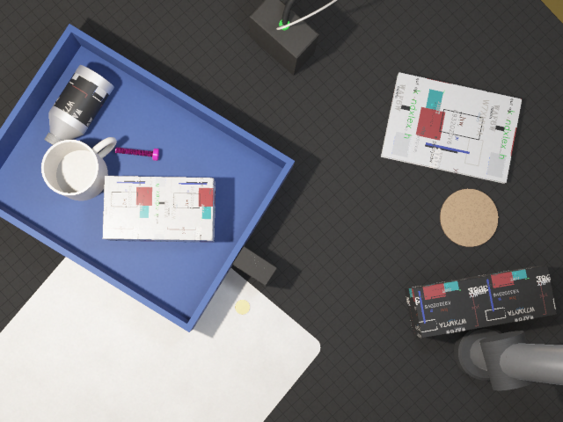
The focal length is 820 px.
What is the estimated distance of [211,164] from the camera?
4.274 feet

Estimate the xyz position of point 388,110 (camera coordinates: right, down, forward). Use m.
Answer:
(0.173, -0.163, 1.324)

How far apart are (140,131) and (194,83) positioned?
0.12 m

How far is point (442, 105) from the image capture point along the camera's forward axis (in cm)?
131.6

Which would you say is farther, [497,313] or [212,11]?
[212,11]

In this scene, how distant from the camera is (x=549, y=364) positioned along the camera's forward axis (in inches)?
39.38

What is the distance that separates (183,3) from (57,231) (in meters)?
0.42

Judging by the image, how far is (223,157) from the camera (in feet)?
4.28

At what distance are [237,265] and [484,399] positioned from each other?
0.45 meters

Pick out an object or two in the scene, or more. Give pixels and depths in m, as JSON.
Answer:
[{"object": "bottle", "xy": [77, 105], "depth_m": 1.242}, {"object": "bolt", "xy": [139, 152], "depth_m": 1.288}]

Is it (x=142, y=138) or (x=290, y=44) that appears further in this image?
(x=142, y=138)

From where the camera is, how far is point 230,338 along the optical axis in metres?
1.28

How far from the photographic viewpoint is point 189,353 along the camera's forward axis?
1279 millimetres

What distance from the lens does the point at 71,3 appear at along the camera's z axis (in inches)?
52.01

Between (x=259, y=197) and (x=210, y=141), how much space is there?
0.12m

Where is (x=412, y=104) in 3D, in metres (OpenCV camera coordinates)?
(0.209, -0.171, 1.314)

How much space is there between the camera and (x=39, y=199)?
128.9cm
